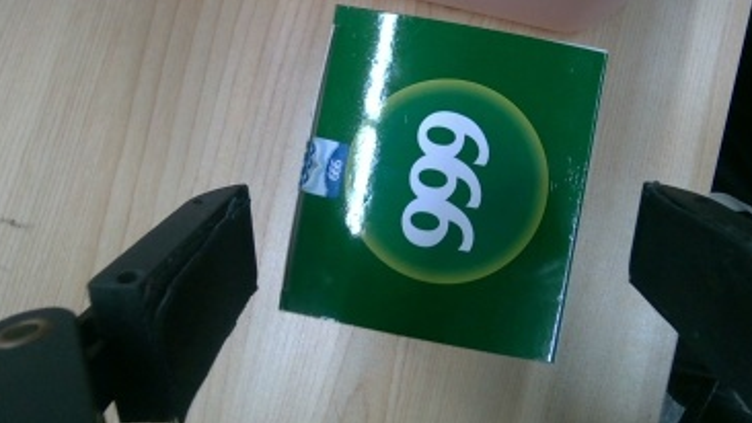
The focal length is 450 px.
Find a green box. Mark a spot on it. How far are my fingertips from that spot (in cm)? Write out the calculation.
Where the fingertips would meet: pixel (434, 208), depth ≈ 11.4 cm
Green box: pixel (446, 163), depth ≈ 11.9 cm
Forward = object depth − fingertip depth = 11.9 − 11.4 = 0.5 cm
Right of the fingertips ≈ 0.4 cm
Down from the fingertips ≈ -1.2 cm
Distance = √(forward² + right² + down²) = √(0.5² + 0.4² + (-1.2)²) = 1.4 cm
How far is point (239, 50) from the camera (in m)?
0.204
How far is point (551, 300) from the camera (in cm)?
11.7
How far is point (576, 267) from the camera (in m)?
0.194
